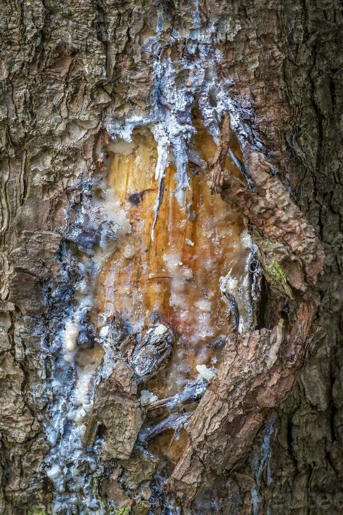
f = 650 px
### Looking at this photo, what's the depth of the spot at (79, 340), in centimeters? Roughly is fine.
Looks like 43 centimeters.

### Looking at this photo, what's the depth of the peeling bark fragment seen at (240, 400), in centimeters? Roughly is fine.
Looks like 41 centimeters.

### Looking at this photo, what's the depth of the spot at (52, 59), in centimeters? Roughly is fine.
Looks like 41 centimeters.

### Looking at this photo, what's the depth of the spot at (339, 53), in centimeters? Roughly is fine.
Looks like 45 centimeters.

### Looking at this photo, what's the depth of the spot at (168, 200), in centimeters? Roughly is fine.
Looks like 42 centimeters.

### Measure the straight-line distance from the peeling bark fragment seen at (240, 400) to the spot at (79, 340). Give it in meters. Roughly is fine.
Best guess: 0.11 meters.

